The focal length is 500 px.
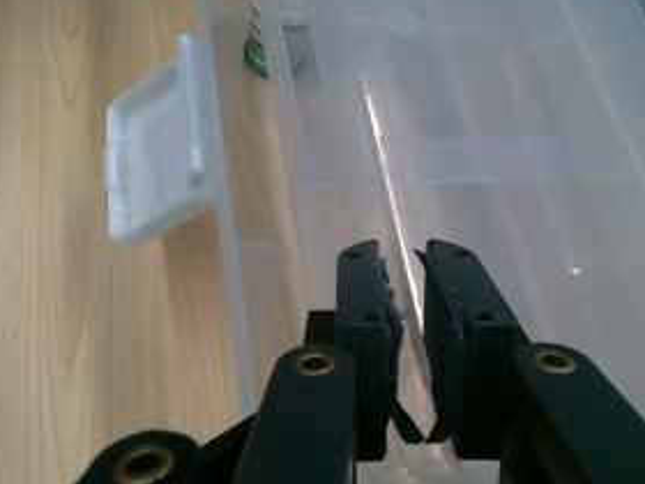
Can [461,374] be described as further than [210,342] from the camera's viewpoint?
No

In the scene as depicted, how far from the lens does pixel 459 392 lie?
0.247 ft

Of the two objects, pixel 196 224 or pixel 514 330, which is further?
pixel 196 224

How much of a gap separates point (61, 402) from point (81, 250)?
0.233ft

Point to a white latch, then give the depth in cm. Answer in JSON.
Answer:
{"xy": [155, 162], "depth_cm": 20.5}

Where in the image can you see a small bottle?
[256, 47]

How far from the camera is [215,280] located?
0.259 m

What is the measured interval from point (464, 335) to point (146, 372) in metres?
0.192

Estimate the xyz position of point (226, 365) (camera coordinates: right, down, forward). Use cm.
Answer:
(-4.5, 5.9, 24.2)

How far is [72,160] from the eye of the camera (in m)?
0.270

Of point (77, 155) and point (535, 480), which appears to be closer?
point (535, 480)

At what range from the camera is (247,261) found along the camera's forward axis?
0.156m

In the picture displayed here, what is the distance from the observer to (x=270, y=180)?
0.293m

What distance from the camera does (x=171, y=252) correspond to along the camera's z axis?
26.0 centimetres

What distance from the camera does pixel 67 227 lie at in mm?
254

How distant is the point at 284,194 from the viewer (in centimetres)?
29.1

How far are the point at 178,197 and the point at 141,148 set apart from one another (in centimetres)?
4.4

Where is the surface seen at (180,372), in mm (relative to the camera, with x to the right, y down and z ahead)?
(-65, 60, 236)

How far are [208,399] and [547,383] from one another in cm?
19.7
